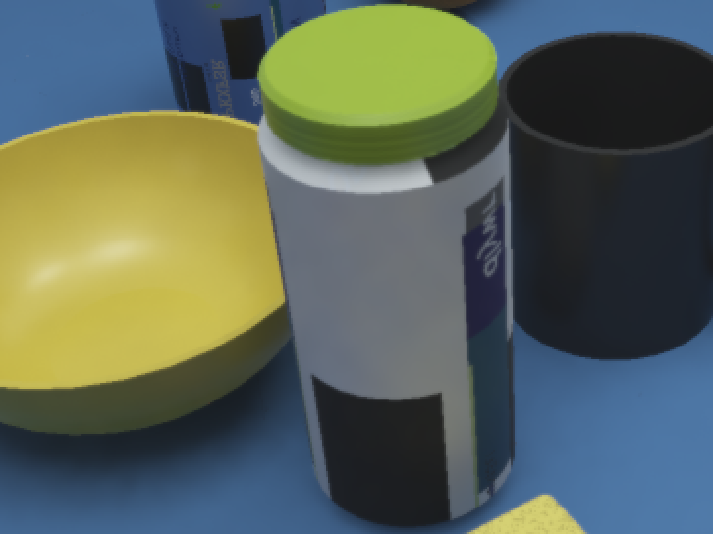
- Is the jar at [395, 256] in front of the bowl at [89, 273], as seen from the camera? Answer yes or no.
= yes
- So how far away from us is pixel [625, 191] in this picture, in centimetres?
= 40.3
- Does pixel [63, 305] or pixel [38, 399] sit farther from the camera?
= pixel [63, 305]
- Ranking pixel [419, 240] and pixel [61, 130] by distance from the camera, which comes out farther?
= pixel [61, 130]
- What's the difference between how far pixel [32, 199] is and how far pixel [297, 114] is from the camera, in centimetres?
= 19.6
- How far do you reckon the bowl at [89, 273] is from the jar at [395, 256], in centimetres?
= 21.8
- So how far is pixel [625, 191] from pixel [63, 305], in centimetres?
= 22.6
